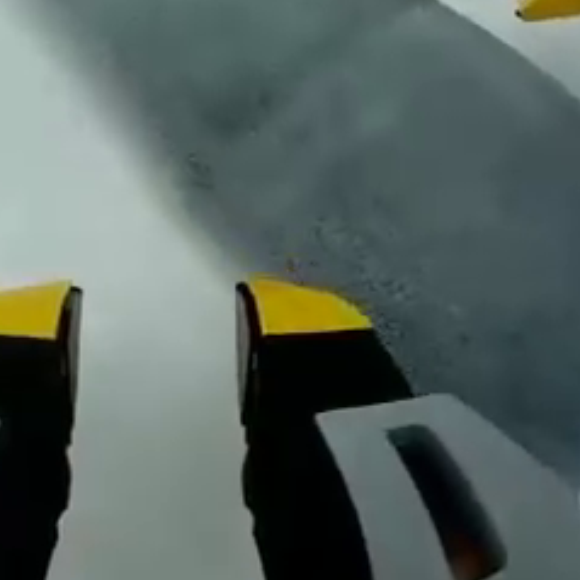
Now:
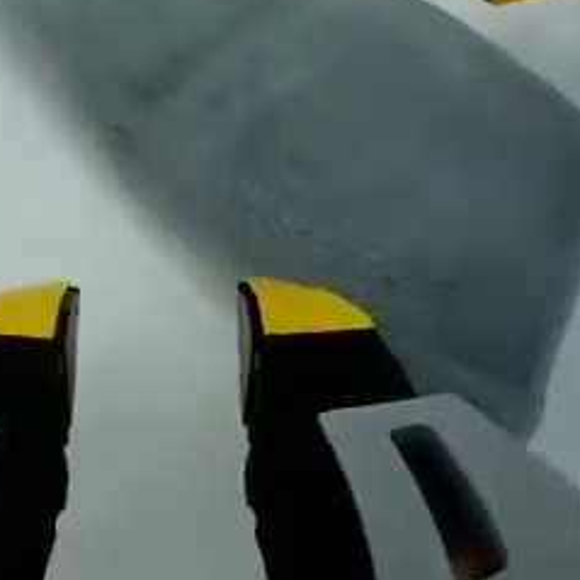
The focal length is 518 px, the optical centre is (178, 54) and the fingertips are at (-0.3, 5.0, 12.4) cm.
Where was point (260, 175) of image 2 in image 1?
[345, 218]
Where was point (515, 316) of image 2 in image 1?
[571, 373]
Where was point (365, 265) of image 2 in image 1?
[445, 321]
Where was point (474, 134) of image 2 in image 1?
[542, 182]
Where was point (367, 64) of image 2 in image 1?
[443, 102]
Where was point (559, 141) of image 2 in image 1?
out of view
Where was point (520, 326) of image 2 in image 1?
[575, 384]
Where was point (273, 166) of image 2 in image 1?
[357, 207]
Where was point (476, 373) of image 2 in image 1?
[533, 430]
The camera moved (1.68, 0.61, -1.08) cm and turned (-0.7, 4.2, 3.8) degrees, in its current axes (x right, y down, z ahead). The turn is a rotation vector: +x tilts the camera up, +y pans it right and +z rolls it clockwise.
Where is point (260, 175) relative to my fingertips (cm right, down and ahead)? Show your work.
In image 1: (345, 218)
Lens distortion: too large to triangulate
Depth by eye ≈ 17.3 cm
Right of the camera ≈ 2.9 cm
Down from the camera ≈ 4.2 cm
From the fingertips = (right, down, depth) - fingertips = (2.9, 4.2, 17.3) - (-0.3, 5.0, 12.4) = (3.2, -0.8, 4.9) cm
Between the fingers? no
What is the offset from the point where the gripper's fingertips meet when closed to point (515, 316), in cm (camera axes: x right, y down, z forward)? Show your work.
In image 1: (571, 373)
Lens distortion: too large to triangulate
Depth by eye ≈ 13.6 cm
Right of the camera ≈ 11.9 cm
Down from the camera ≈ 9.3 cm
From the fingertips = (right, down, depth) - fingertips = (11.9, 9.3, 13.6) - (-0.3, 5.0, 12.4) = (12.2, 4.3, 1.2) cm
Between the fingers? no
